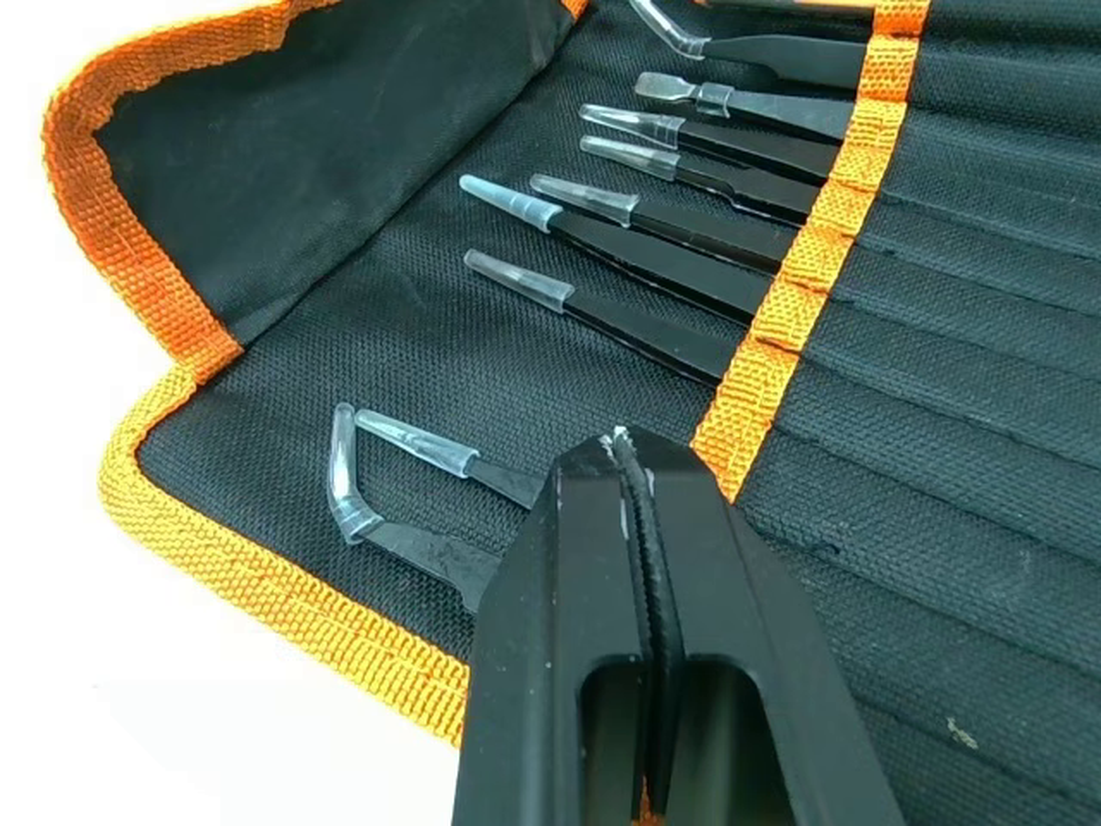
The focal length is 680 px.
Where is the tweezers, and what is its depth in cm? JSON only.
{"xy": [788, 155], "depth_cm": 13.9}
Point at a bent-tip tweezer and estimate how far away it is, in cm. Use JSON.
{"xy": [816, 61], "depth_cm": 14.6}
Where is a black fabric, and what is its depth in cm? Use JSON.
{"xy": [922, 486], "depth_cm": 9.7}
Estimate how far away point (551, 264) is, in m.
0.135
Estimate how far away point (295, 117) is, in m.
0.130
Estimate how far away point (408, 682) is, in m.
0.092
